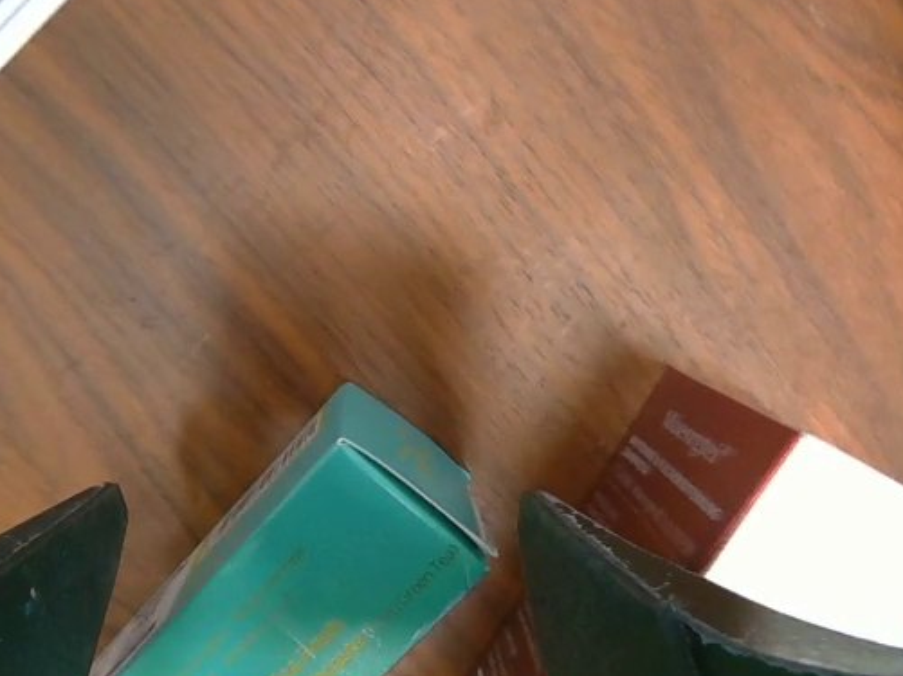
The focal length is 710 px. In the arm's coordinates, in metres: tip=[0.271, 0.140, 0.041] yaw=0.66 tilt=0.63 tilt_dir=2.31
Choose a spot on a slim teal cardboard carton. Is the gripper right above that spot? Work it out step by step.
Slim teal cardboard carton: at (352, 545)
Going straight down, the gripper lands at: (318, 505)
Error right in the picture ≈ 0.008 m
Error up in the picture ≈ -0.001 m
Picture right, in the arm's axes = (cos(yaw), sin(yaw)) = (cos(0.66), sin(0.66)) = (0.790, 0.613)
Picture up, in the arm's axes = (-sin(yaw), cos(yaw)) = (-0.613, 0.790)
Move = error right × picture right + error up × picture up = 0.008 × (0.790, 0.613) + (-0.001) × (-0.613, 0.790) = (0.007, 0.004) m
New position = tip + move = (0.271, 0.140) + (0.007, 0.004) = (0.278, 0.144) m
Distance to move = √(0.007² + 0.004²) = 0.008 m
Lined up (within 0.02 m)? 0.008 < 0.02, so yes
